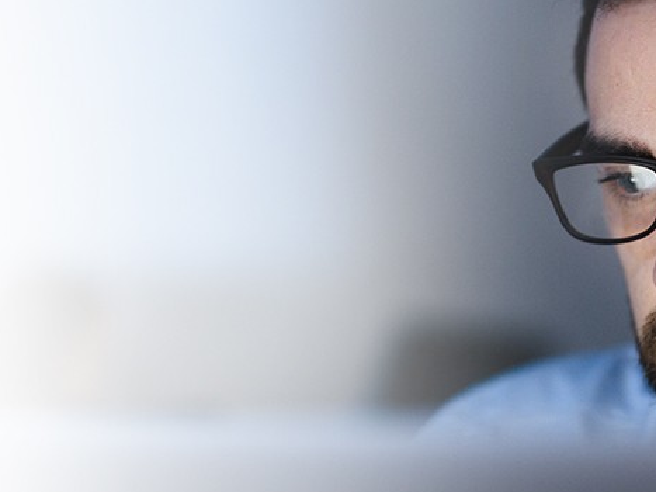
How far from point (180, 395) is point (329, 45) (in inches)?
11.9

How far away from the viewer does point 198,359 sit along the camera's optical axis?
40.8 inches

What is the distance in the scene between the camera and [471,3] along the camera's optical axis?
85cm

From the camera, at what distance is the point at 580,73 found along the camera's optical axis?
26.0 inches

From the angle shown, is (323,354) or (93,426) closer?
(93,426)

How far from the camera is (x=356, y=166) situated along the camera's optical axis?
1.05 meters

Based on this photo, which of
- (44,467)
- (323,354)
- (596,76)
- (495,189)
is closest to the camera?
(44,467)

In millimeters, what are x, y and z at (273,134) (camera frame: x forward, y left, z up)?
(1042, 44, 90)

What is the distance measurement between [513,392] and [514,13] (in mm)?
301

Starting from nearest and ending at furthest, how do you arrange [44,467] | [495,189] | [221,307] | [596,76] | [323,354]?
[44,467], [596,76], [495,189], [221,307], [323,354]

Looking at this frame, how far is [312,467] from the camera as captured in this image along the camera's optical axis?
18.9 inches

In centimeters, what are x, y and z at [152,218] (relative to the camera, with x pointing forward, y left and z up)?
(95, 13, 2)

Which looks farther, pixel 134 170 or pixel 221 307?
pixel 221 307

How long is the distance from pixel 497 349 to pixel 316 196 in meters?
0.21

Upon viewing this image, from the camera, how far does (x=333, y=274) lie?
118 cm

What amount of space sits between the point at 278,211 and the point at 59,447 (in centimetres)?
61

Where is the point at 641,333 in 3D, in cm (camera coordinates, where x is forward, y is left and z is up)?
(67, -16, -5)

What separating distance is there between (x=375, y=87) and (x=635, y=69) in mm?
376

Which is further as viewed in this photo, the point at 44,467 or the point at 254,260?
the point at 254,260

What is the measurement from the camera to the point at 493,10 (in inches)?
30.7

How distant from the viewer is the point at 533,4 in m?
0.72

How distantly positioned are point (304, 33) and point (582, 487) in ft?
1.88

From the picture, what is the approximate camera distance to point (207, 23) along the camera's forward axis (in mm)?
977
